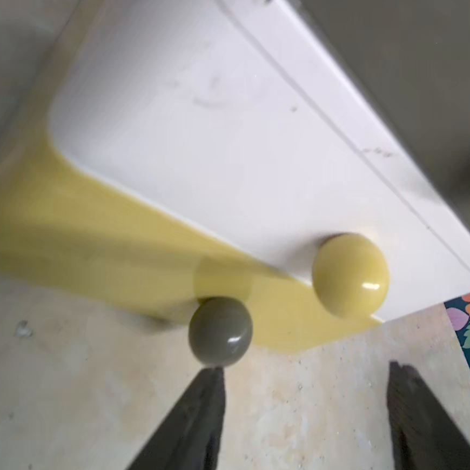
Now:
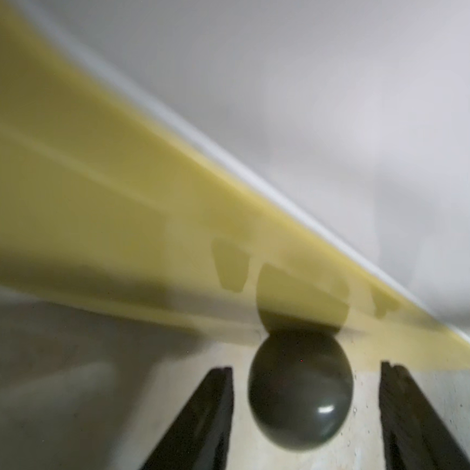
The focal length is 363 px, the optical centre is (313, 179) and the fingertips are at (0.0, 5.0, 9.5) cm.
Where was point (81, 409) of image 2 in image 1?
[89, 356]
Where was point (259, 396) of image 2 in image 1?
[194, 338]
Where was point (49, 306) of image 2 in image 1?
[69, 298]
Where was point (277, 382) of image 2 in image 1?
[203, 326]
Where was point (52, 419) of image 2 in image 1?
[75, 360]
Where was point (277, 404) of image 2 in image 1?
[203, 339]
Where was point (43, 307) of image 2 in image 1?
[65, 299]
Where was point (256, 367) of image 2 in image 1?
[192, 321]
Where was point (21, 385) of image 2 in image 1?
[56, 339]
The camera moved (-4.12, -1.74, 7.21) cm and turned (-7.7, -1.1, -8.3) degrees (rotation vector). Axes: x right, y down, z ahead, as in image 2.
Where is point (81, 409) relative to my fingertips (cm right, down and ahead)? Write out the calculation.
Same point in image 1: (89, 356)
Lens distortion: small
Corrected for the turn = (89, 356) rotated by (7.7, 1.1, 8.3) degrees = (90, 267)
Disparity in y = 267 - 409 = -142 px
Pixels from centre = 267 - 179 = 88 px
Depth = (focal length · move down - pixels from centre · move ahead) / disparity = (363 · (-1.74) - 88 · 7.21) / (-142) = (-631.62 - 634.48) / (-142) = -1266.1 / (-142) = 8.9 cm
Right of the camera ≈ -5.7 cm
Down from the camera ≈ 5.3 cm
Offset = (right, down, depth) - fingertips = (-5.7, 5.3, 8.9) - (0.0, 5.0, 9.5) = (-5.7, 0.3, -0.6) cm
Between the fingers? no
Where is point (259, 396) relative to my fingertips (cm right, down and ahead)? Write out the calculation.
Same point in image 1: (194, 338)
Lens distortion: small
Corrected for the turn = (194, 338) rotated by (7.7, 1.1, 8.3) degrees = (190, 265)
Disparity in y = 265 - 396 = -131 px
Pixels from centre = 265 - 179 = 86 px
Depth = (focal length · move down - pixels from centre · move ahead) / disparity = (363 · (-1.74) - 86 · 7.21) / (-131) = (-631.62 - 620.06) / (-131) = -1251.68 / (-131) = 9.6 cm
Right of the camera ≈ -1.4 cm
Down from the camera ≈ 5.4 cm
Offset = (right, down, depth) - fingertips = (-1.4, 5.4, 9.6) - (0.0, 5.0, 9.5) = (-1.4, 0.4, 0.1) cm
Between the fingers? yes
